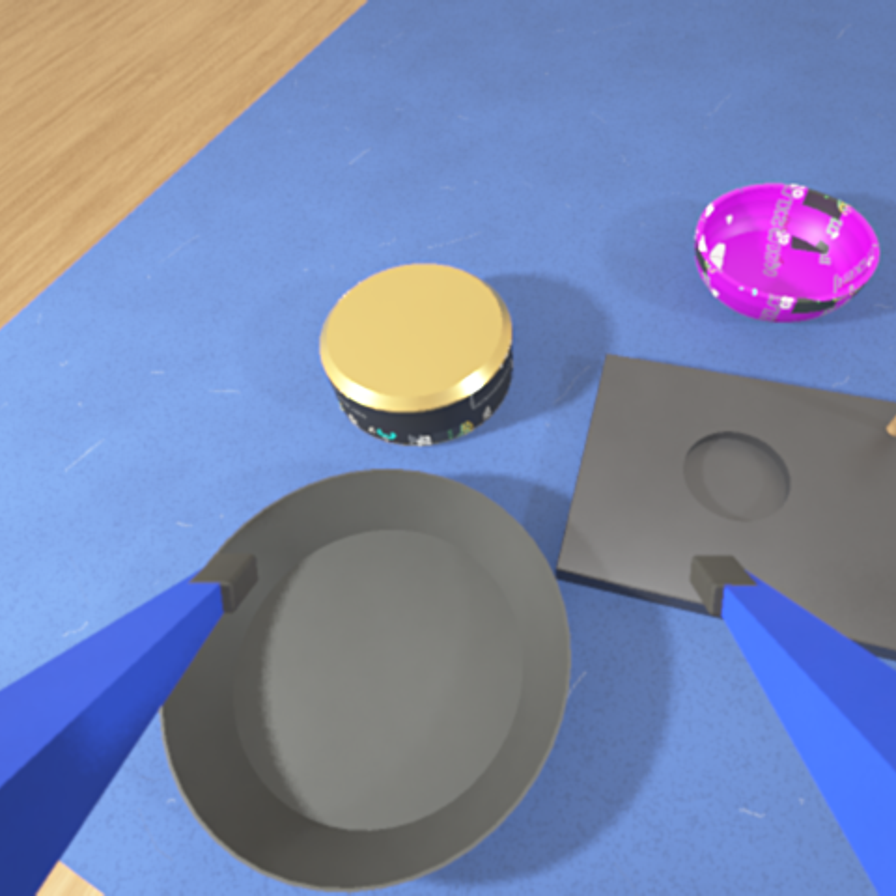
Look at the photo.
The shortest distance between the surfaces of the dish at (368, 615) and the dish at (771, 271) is 15 centimetres.
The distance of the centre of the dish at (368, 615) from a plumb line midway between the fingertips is 4 centimetres.
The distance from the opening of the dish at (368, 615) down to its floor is 2 centimetres.
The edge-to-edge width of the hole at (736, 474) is 4 centimetres.
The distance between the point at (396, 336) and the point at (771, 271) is 19 centimetres.
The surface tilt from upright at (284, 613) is 90°.
